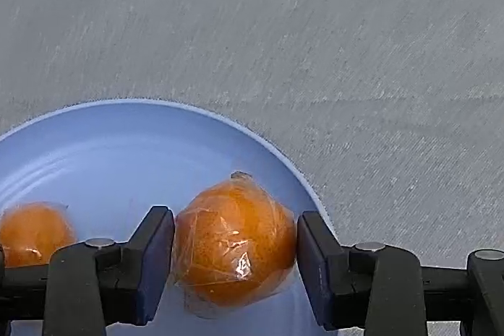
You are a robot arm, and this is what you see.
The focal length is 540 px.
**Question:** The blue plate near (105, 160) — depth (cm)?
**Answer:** around 27.5 cm

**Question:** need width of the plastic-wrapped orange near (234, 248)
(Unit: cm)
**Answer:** around 3.3 cm

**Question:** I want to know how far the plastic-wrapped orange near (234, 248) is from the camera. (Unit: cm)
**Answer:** around 13.6 cm

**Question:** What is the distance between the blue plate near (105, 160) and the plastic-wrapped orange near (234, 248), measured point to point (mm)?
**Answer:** around 154 mm

